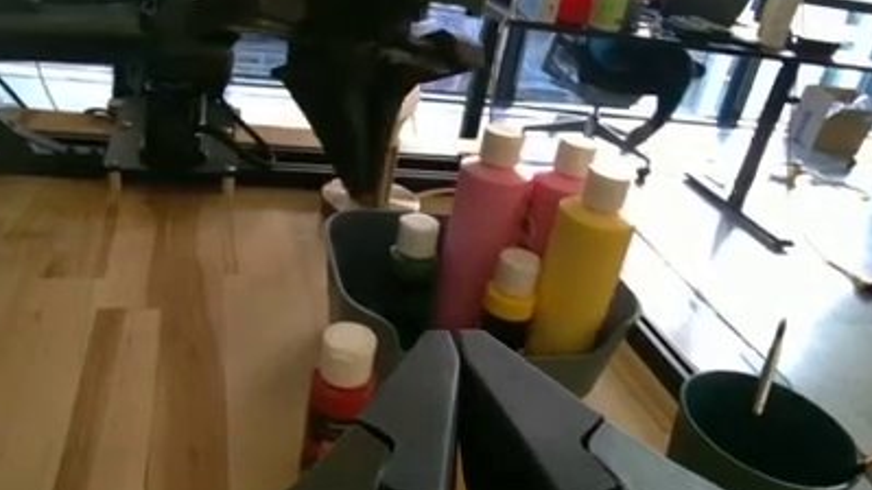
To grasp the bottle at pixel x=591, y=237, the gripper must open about 4.9 cm.
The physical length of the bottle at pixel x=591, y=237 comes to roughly 12.9 cm.
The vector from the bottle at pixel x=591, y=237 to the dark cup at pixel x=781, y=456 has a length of 15.5 cm.
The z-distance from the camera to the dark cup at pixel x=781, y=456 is 35.8 cm.
